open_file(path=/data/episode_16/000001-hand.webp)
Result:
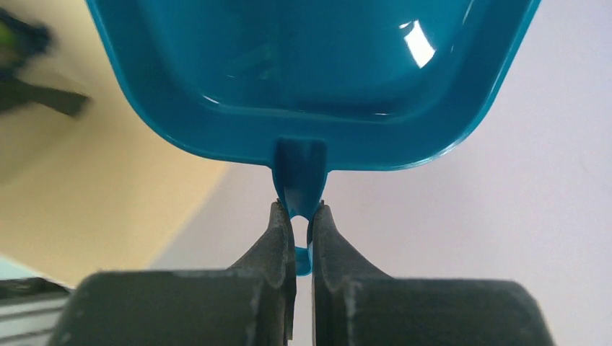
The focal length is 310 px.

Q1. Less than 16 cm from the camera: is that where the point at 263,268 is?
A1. Yes

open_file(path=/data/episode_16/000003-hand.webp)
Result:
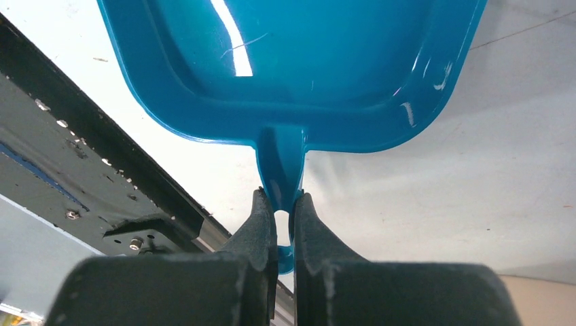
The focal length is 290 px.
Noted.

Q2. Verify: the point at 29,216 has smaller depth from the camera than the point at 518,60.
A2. No

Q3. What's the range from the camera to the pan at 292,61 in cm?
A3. 12.4 cm, roughly.

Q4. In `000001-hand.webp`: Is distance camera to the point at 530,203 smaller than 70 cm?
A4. Yes

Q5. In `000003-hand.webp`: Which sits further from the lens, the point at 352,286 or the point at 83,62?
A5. It would be the point at 83,62.

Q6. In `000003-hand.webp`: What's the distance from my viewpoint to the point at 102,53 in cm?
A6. Maybe 13.6 cm.

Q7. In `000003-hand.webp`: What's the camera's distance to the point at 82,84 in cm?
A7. 15.1 cm or so.

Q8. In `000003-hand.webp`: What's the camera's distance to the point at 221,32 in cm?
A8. 12.0 cm, roughly.

